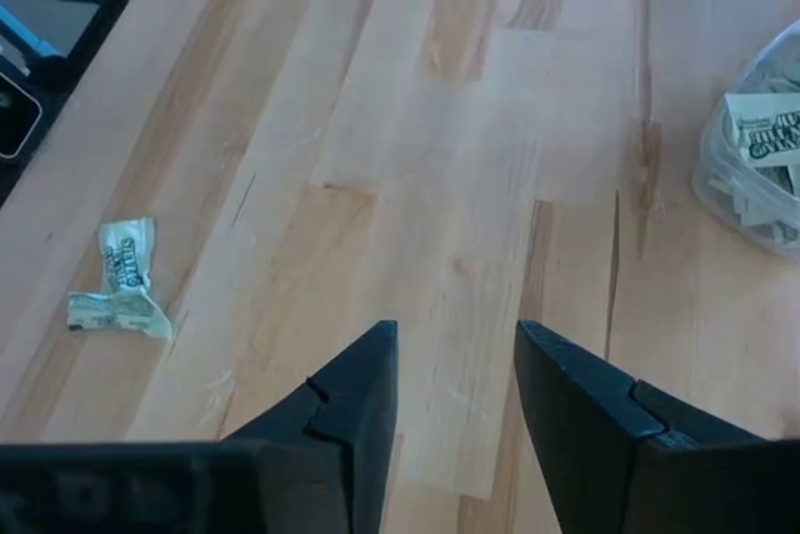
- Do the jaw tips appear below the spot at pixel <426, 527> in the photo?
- No
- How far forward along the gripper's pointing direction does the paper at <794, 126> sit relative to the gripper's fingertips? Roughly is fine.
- Roughly 13 centimeters
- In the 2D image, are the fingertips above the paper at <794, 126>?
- No
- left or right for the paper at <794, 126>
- Right
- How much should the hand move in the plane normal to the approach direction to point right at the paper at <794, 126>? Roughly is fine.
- Right: 16 centimeters and up: 4 centimeters
